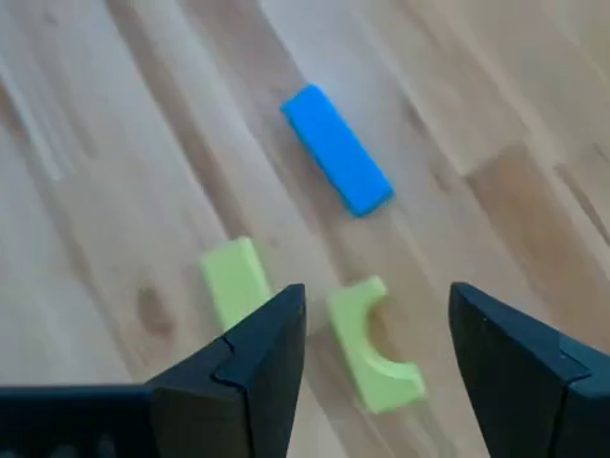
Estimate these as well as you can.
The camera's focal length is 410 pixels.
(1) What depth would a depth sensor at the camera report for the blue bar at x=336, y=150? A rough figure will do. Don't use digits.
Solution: twenty-two centimetres
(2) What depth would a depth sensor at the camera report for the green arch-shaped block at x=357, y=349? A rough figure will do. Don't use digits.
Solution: twenty centimetres
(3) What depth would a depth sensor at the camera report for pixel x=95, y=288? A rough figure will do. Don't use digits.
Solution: twenty-seven centimetres
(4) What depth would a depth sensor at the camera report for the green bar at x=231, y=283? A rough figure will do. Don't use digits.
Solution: twenty-three centimetres
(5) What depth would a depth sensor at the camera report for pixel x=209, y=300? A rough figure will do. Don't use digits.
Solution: twenty-five centimetres
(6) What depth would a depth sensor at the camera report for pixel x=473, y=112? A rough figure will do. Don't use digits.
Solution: twenty-two centimetres
